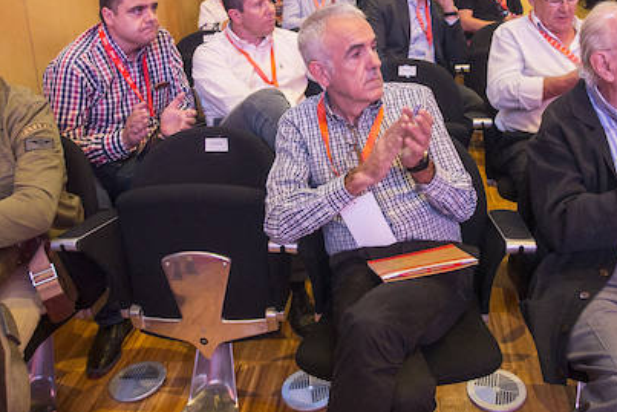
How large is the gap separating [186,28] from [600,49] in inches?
155

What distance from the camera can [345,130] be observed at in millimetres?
1920

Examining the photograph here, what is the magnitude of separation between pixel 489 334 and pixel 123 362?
1.53 metres

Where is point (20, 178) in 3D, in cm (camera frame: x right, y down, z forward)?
(-82, -9, 193)

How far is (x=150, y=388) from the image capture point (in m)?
2.46

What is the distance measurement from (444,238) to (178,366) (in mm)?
1240

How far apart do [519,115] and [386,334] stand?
1613 mm

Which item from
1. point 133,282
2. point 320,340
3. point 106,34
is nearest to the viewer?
point 320,340

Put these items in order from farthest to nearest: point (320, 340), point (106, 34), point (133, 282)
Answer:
1. point (106, 34)
2. point (133, 282)
3. point (320, 340)

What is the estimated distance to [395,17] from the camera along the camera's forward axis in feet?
12.8

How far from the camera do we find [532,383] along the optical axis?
7.51 ft

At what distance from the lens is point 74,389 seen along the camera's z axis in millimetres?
2509

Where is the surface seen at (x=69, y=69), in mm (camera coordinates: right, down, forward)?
(-942, -555, 2572)

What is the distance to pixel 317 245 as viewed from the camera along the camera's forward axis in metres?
1.90

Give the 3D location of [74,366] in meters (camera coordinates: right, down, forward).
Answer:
(-0.89, 0.60, 2.64)

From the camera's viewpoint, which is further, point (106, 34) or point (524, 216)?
point (106, 34)

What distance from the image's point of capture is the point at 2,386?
167 cm

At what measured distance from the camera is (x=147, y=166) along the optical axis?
6.80ft

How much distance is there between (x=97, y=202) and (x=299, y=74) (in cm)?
140

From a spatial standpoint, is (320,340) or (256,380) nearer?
(320,340)

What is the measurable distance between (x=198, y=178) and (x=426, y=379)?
981mm

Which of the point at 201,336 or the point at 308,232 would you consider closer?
the point at 308,232

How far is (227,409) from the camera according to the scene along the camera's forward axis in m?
2.29
